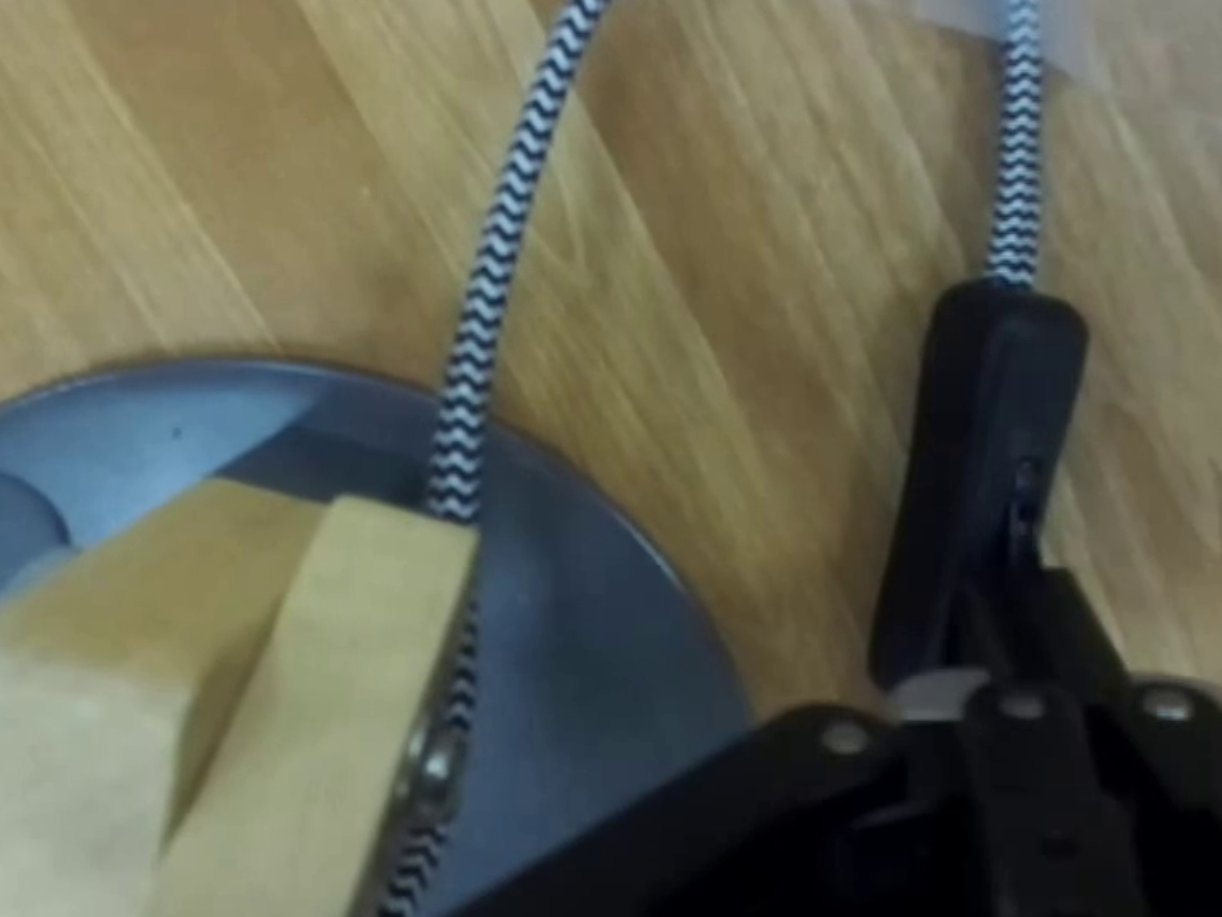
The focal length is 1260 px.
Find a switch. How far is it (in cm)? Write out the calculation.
Pixel: (979, 443)
Edge pixels: (905, 475), (1044, 507)
Span in pixels = sqrt((1044 - 905)^2 + (507 - 475)^2) = 143 px
Actual span: about 1.9 cm
Depth = focal length * actual span / span in pixels = 1260 * 1.9 / 143 = 16.7 cm
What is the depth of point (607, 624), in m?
0.177
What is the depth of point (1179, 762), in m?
0.117
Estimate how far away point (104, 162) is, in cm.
16.3
